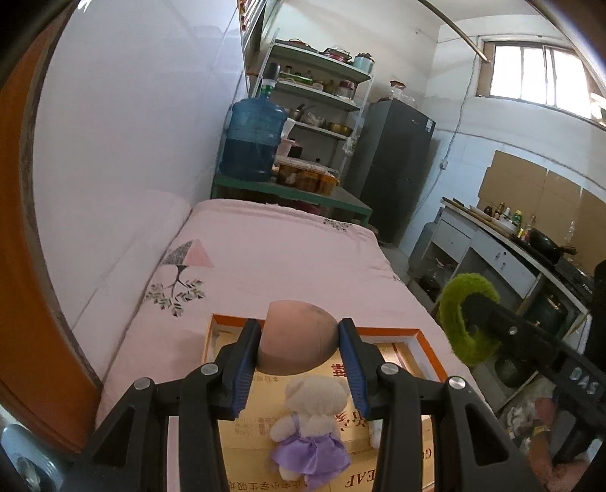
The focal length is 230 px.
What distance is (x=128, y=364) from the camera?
0.18 meters

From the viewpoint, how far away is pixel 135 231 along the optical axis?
0.810 feet

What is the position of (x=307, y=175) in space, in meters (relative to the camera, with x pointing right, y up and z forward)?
(0.033, 0.427, 1.061)

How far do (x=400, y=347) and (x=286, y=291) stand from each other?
201 millimetres

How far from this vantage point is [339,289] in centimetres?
41.7

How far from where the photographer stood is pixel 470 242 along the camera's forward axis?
1108 millimetres

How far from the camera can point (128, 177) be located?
0.645ft

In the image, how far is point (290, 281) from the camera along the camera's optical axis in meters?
0.40

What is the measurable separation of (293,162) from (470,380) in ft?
3.52

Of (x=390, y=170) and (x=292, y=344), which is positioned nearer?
(x=292, y=344)

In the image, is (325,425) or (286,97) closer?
(325,425)

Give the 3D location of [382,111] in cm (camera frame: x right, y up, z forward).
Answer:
(76.9, 144.1, 174.0)

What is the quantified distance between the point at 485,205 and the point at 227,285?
78.38 inches

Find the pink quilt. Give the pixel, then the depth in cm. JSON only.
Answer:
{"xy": [272, 249], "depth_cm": 47.4}

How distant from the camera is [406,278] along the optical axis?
5.811ft

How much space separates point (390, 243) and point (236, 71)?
7.309ft

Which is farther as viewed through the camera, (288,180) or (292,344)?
(288,180)

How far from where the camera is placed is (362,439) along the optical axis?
0.18 meters
